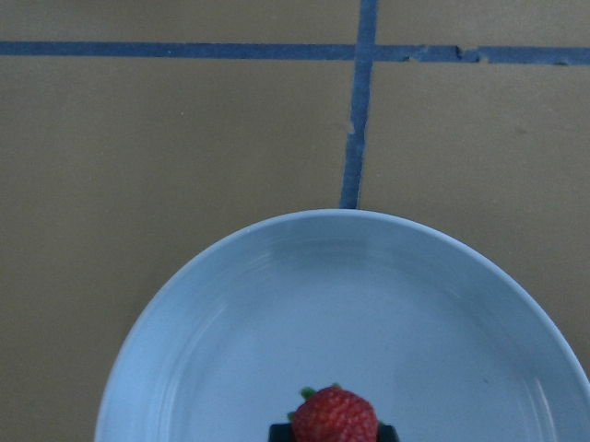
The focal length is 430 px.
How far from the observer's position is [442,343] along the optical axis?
189 mm

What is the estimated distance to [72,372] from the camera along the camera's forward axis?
21.7 centimetres

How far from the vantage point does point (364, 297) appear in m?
0.199

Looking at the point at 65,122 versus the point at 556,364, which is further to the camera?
the point at 65,122

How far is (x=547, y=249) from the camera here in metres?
0.195

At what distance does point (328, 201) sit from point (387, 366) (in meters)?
0.083

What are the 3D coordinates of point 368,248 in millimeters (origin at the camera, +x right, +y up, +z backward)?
(33, -13, -193)

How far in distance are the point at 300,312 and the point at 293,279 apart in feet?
0.052

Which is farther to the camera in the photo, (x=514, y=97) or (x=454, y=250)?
(x=514, y=97)

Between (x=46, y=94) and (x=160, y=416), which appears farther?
(x=46, y=94)

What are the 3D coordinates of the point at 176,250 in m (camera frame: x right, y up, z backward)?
(-0.062, -0.016, -0.223)

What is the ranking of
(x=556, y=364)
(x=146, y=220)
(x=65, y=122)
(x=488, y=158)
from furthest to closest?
(x=65, y=122)
(x=146, y=220)
(x=488, y=158)
(x=556, y=364)

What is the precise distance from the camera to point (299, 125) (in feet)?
0.744

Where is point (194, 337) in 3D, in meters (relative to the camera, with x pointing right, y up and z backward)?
(-0.048, -0.055, -0.199)

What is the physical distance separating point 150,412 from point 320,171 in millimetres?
139

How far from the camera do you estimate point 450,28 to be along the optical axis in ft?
0.740

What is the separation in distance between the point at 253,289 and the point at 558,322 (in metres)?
0.137

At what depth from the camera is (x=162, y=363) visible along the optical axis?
0.637 feet

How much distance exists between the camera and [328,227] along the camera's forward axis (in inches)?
7.48

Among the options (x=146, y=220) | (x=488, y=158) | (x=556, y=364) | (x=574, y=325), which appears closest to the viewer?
(x=556, y=364)

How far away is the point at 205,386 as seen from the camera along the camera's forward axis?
7.87 inches

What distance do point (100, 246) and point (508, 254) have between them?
207mm
